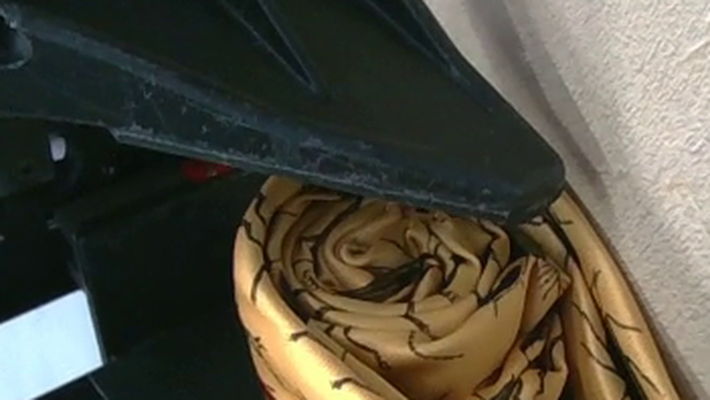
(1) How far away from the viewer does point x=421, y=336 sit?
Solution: It's about 0.132 metres away.
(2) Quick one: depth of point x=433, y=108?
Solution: Approximately 0.132 metres.
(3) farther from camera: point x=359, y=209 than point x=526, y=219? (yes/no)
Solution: Yes.
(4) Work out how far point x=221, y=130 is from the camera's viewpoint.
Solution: Close to 0.128 metres.
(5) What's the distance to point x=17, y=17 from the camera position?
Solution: About 0.122 metres.
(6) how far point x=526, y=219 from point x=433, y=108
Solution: Approximately 0.022 metres.
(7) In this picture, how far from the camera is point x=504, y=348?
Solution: I'd say 0.132 metres.
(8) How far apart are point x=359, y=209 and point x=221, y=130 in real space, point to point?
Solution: Straight line: 0.034 metres.
